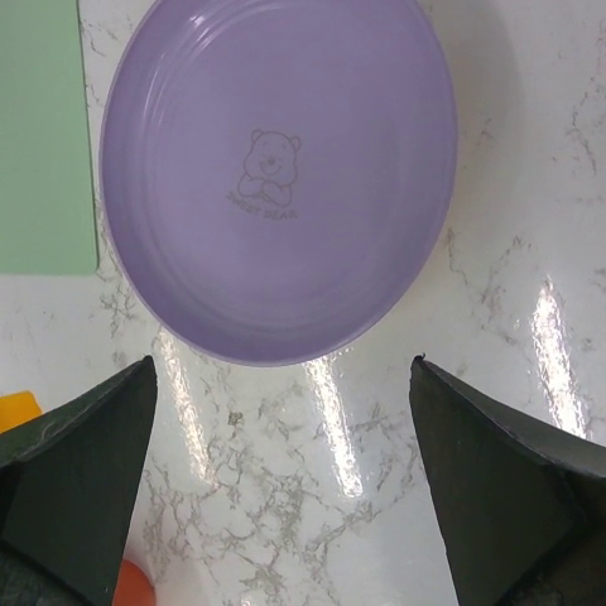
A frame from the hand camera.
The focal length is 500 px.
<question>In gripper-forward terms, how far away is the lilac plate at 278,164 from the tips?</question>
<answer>151 millimeters</answer>
